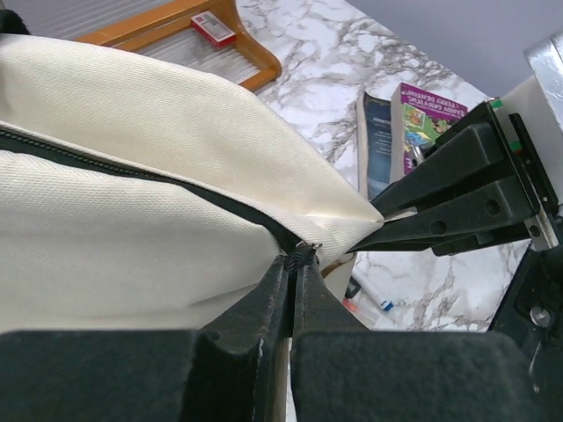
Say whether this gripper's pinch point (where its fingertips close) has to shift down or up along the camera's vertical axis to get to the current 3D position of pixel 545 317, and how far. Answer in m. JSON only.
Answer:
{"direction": "down", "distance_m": 0.127}

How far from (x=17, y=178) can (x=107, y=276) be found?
0.158 ft

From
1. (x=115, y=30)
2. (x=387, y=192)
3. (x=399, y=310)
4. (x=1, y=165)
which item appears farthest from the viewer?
(x=399, y=310)

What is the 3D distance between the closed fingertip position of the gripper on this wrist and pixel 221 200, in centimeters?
3.8

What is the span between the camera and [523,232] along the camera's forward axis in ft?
0.64

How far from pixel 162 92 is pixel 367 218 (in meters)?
0.12

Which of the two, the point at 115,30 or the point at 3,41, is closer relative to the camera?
the point at 3,41

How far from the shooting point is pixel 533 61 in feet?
0.44

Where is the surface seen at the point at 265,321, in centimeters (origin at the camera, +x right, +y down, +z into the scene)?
(-0.3, 2.4, 8.4)

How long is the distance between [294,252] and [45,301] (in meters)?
0.10

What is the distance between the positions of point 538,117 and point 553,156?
0.02 metres

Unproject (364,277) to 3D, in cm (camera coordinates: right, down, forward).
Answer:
(10.9, 8.7, 49.0)

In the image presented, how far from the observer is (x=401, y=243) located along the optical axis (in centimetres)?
25.0

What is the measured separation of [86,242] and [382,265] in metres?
0.42

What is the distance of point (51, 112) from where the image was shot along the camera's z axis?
6.19 inches

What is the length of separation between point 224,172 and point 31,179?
75mm

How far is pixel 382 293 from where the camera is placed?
483 millimetres

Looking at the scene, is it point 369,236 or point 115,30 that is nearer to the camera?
point 369,236

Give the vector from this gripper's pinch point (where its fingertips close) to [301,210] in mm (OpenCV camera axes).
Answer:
(4, -21, 42)

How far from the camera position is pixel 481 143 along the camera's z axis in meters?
0.17

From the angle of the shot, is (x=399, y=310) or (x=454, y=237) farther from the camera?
(x=399, y=310)

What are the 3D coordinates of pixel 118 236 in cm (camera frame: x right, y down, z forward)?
(-5.8, 0.9, 14.2)

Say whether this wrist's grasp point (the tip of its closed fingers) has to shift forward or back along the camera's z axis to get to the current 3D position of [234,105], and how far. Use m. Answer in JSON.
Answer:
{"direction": "forward", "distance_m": 0.023}

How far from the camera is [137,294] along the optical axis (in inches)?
6.48

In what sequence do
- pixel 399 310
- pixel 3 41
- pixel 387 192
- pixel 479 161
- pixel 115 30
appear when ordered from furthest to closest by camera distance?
pixel 399 310
pixel 115 30
pixel 387 192
pixel 479 161
pixel 3 41

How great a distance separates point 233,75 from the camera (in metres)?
0.64

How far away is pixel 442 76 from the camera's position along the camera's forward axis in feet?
2.33
